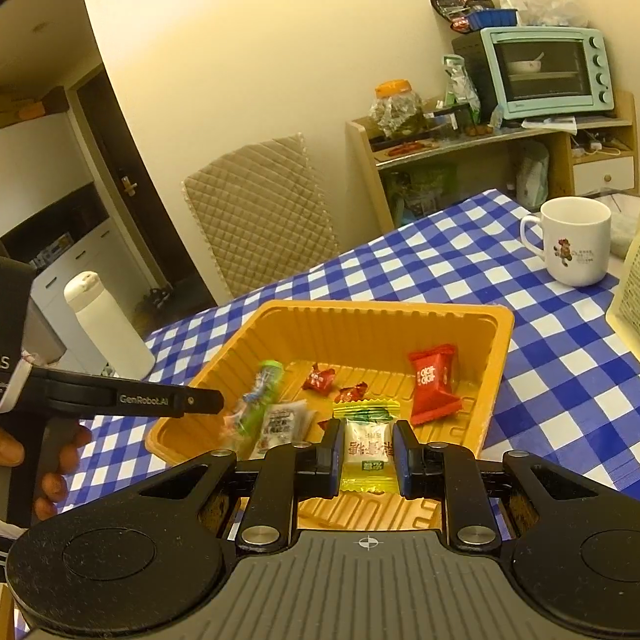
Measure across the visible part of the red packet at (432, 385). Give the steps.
Actual size ≈ 6.0 cm
Edges: (428, 349), (436, 418)
Apparent size = √((436 − 428)² + (418 − 349)²) = 69 px
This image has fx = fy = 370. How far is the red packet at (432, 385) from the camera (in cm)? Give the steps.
Depth = focal length × actual size ÷ apparent size = 370 × 6.0 ÷ 69 = 32.2 cm
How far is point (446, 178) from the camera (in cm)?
126.1
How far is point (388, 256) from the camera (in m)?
0.546
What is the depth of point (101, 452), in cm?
38.9
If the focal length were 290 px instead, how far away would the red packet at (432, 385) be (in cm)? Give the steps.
Depth = focal length × actual size ÷ apparent size = 290 × 6.0 ÷ 69 = 25.2 cm
